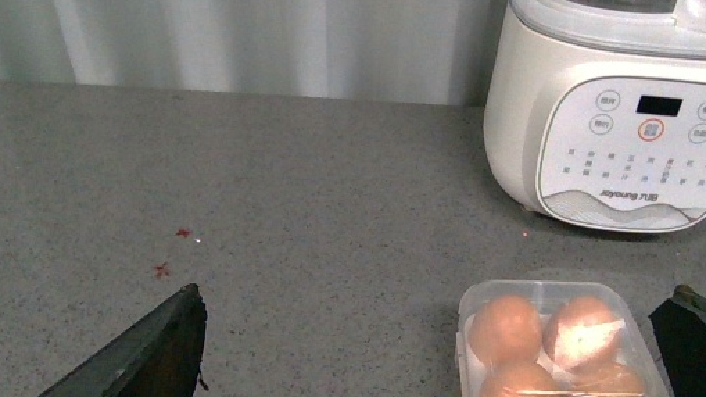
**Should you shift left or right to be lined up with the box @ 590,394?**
right

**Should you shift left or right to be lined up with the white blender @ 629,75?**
right

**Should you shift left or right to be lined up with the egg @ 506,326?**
right

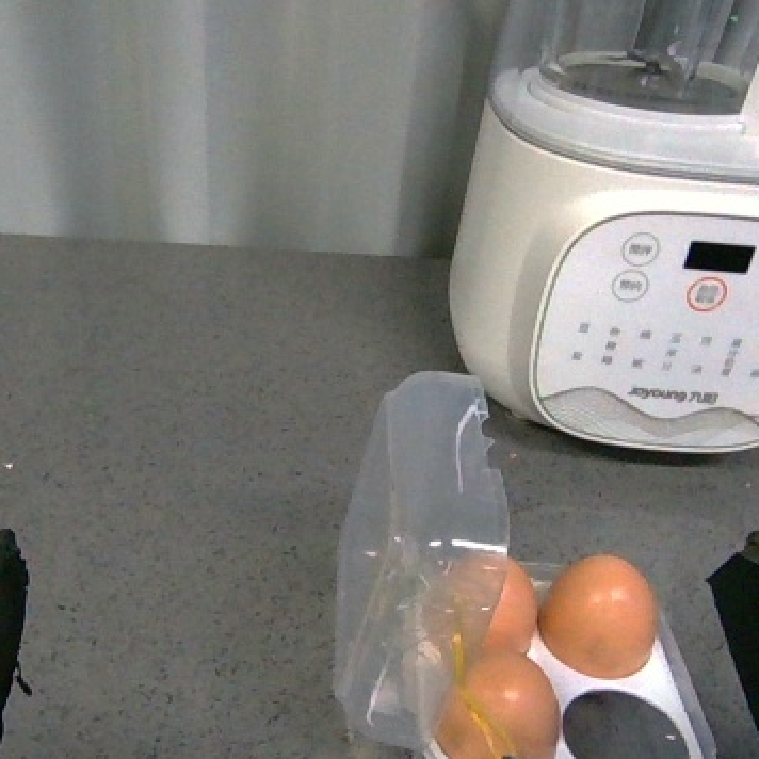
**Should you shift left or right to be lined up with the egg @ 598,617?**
right

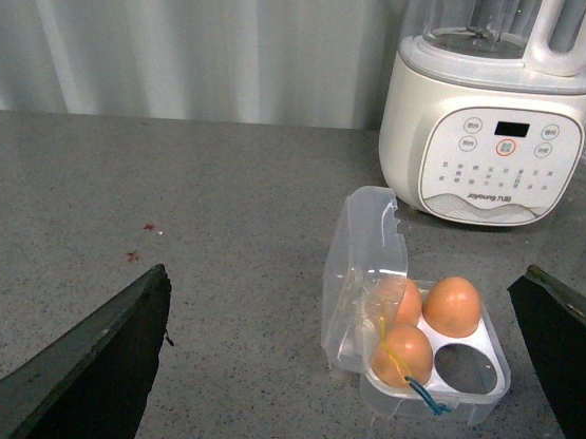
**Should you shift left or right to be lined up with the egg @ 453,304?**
right

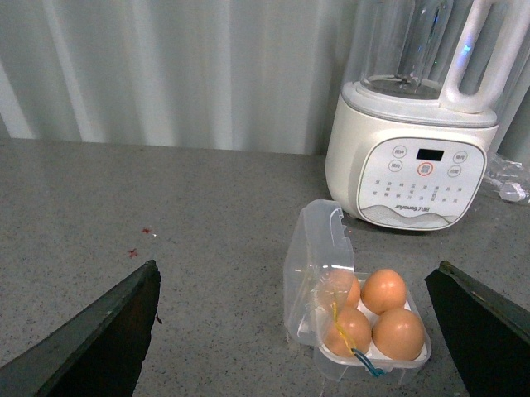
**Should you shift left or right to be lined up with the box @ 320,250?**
right

